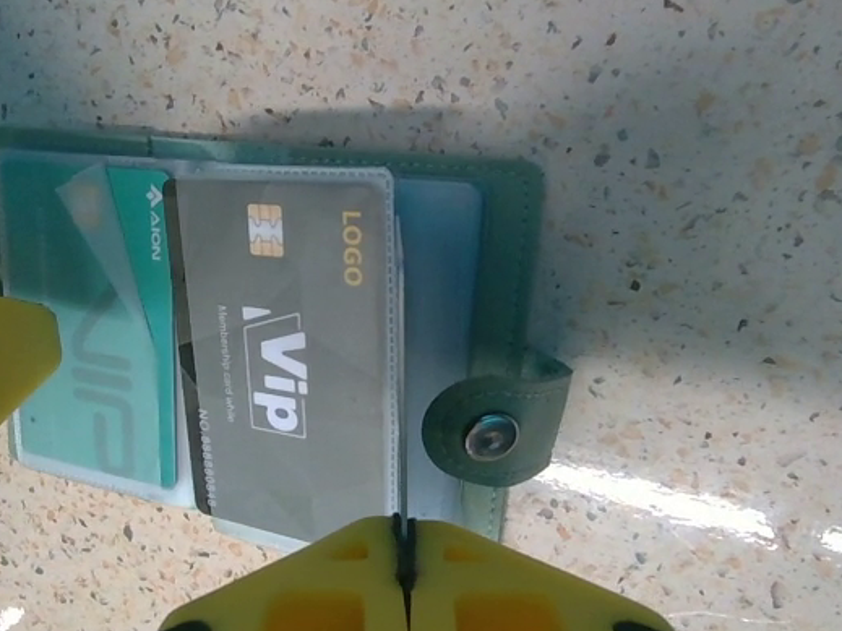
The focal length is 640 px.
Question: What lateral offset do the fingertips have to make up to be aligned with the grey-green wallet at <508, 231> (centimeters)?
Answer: 2 cm right

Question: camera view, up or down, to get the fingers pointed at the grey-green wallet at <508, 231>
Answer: up

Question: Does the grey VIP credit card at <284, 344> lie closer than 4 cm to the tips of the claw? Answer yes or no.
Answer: no

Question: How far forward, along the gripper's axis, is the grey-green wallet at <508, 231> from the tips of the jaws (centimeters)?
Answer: 6 cm

